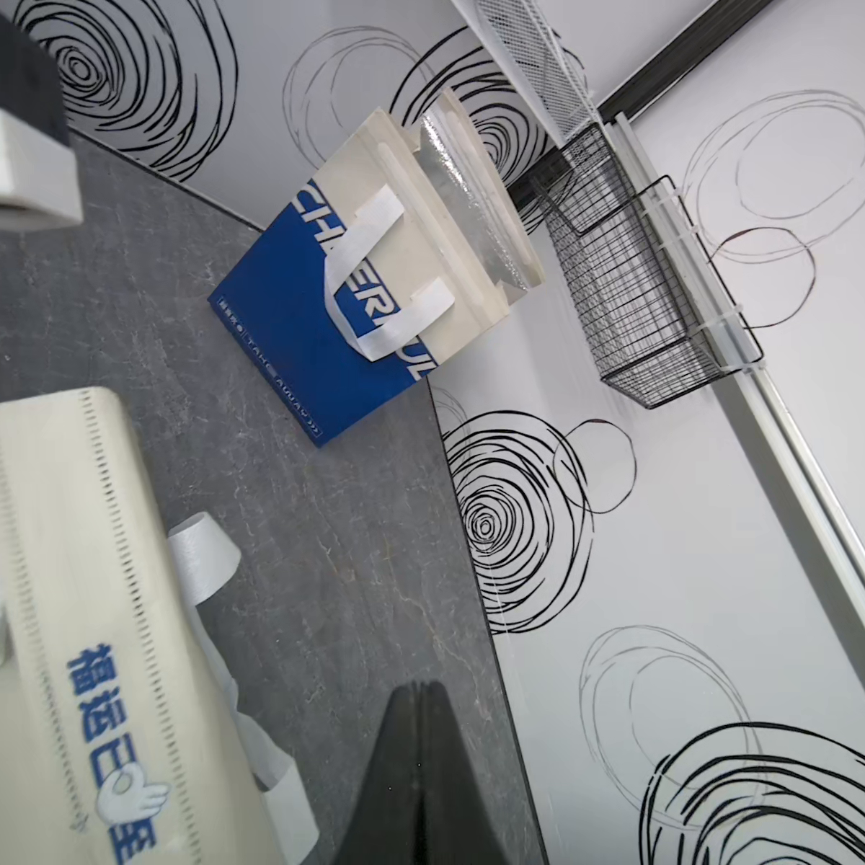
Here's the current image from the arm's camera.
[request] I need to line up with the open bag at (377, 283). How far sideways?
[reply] Left by 4.2 centimetres
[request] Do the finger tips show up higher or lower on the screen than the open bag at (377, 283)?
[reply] Lower
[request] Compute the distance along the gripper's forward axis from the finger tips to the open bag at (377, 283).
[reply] 40.2 centimetres
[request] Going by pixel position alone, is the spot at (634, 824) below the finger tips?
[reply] Yes
